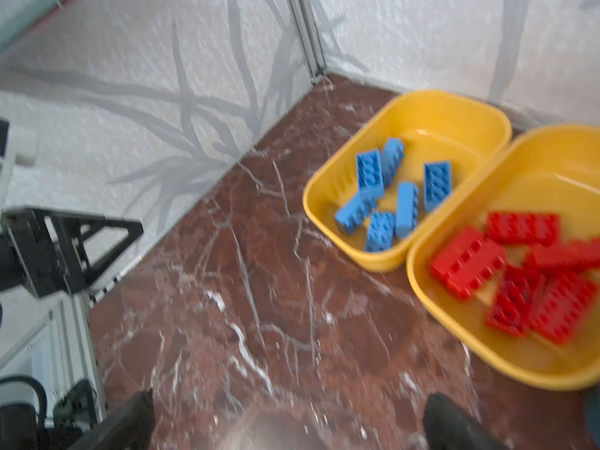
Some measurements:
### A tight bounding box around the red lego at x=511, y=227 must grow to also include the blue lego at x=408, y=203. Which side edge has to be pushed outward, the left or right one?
Left.

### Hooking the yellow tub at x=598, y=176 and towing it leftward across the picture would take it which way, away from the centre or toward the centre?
Toward the centre.

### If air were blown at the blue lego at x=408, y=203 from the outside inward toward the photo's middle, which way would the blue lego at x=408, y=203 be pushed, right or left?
Left.

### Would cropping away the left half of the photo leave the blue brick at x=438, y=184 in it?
Yes.

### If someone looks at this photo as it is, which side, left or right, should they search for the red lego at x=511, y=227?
Right.

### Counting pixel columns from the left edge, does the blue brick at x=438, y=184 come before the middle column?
No.

